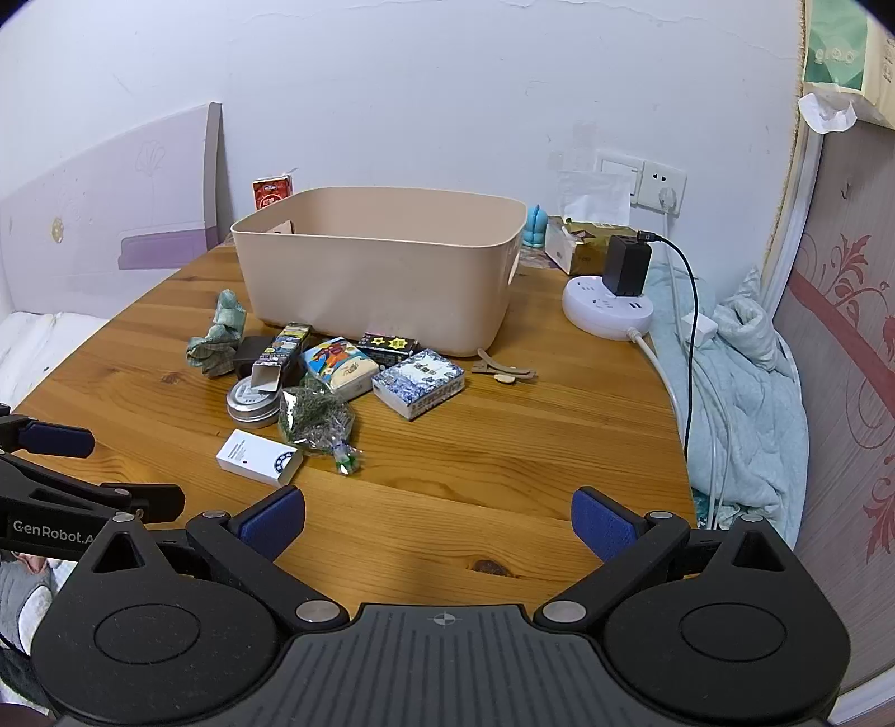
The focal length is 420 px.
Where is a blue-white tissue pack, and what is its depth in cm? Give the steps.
Location: (420, 383)
Edges: (385, 402), (452, 362)
Size in pixels = √((452 − 385)² + (402 − 362)²) = 78 px
Physical size ≈ 6.5 cm
Depth = focal length × physical size / size in pixels = 420 × 6.5 / 78 = 35.0 cm
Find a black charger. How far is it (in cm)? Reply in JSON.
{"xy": [626, 265], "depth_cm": 42.9}
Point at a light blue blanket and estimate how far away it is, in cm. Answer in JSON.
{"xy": [744, 392], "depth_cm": 49.6}
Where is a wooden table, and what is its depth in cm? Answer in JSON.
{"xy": [504, 437], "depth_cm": 31.9}
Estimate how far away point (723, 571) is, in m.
0.060
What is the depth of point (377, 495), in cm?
27.3
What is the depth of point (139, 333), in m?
0.438
